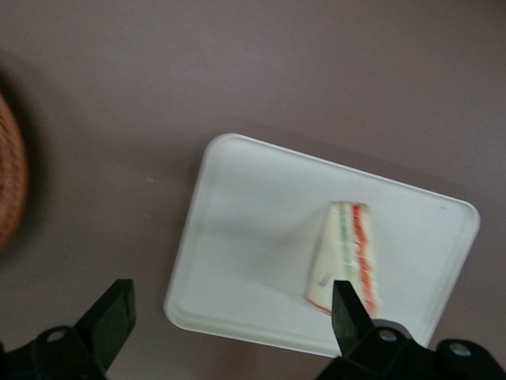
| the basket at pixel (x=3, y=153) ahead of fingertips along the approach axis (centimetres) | 17.7 |
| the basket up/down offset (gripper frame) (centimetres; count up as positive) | 4.6 |
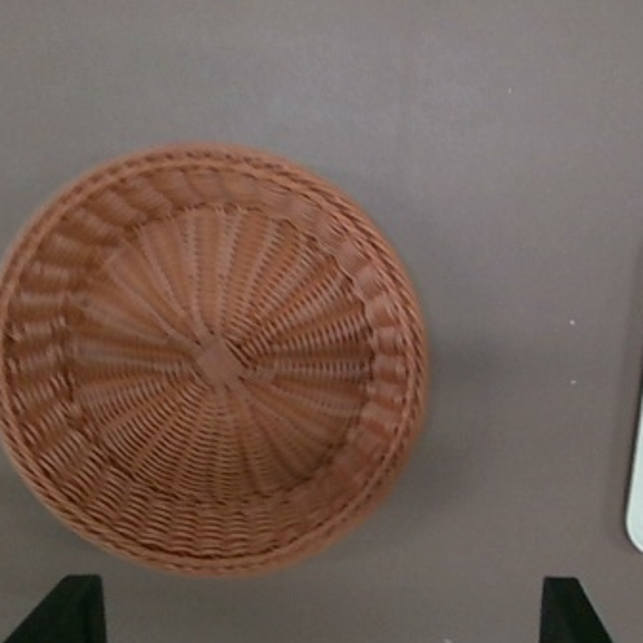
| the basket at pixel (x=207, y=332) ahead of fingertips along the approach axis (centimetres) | 37.5 |
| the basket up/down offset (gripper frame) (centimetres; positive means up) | 0.4 |
